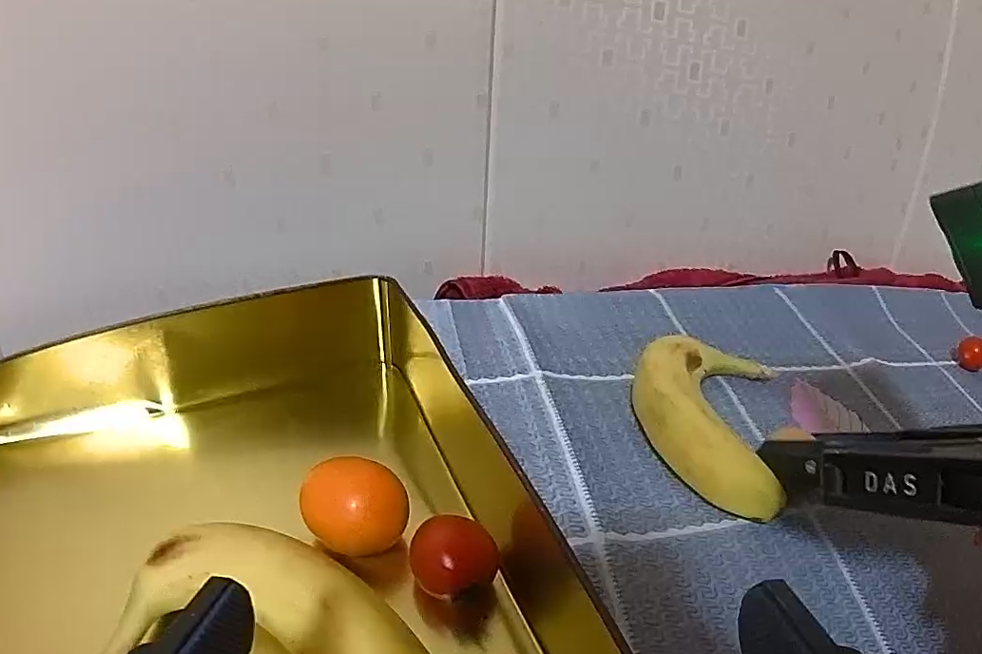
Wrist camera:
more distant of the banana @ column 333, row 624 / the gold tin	gold tin
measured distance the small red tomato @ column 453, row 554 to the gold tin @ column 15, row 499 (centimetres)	21.4
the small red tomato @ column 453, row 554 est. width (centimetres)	2.8
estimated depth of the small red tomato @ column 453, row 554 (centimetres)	18.1
